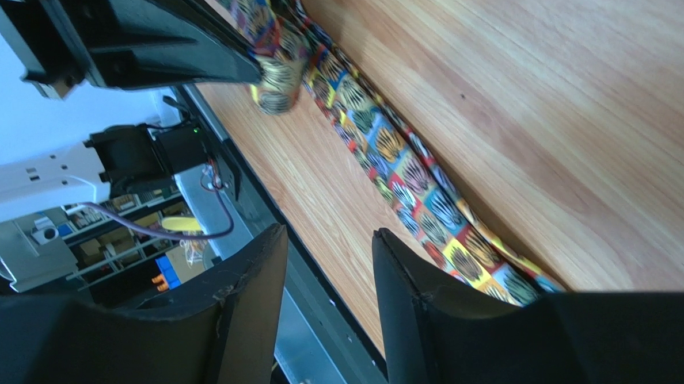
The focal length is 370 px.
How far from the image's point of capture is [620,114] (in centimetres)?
11.5

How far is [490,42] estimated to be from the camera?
0.139m

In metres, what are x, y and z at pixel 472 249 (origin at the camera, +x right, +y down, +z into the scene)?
(0.062, 0.027, 0.178)

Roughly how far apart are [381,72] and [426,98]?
31mm

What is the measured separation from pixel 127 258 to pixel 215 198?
4630mm

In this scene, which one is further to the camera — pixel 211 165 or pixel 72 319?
pixel 211 165

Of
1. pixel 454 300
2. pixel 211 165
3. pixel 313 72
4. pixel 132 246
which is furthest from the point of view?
pixel 132 246

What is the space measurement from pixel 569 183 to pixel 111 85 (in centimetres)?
21.3

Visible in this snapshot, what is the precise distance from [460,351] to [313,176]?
0.873ft

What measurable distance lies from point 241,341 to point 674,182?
0.129m

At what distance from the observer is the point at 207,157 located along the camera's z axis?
1.725 feet

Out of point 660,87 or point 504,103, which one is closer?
point 660,87

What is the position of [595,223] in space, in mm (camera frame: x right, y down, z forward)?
(91, 11, 136)

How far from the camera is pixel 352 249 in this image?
30.9cm

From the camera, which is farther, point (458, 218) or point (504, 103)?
point (458, 218)

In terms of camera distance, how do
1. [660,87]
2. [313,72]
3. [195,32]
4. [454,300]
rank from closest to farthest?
[454,300] → [660,87] → [195,32] → [313,72]

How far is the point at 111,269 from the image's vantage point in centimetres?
444.2

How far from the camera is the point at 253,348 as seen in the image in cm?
8.7

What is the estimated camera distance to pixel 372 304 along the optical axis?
323mm

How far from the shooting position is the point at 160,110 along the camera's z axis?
2.090 ft

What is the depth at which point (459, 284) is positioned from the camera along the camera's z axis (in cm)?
8.6

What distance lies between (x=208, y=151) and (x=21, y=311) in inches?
20.23

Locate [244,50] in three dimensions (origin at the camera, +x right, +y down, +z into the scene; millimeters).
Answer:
(-49, -71, 183)
